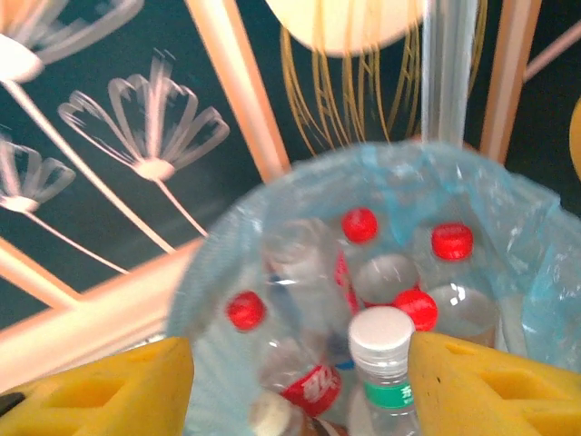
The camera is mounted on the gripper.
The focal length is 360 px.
Prompt: Which way is the light-blue bag liner at (218, 272) from the fingertips, left or right, and how far?
Response: Left 58 mm

Prompt: How far must the jaws travel forward to reach the level of the light-blue bag liner at (218, 272)?
Response: 162 mm

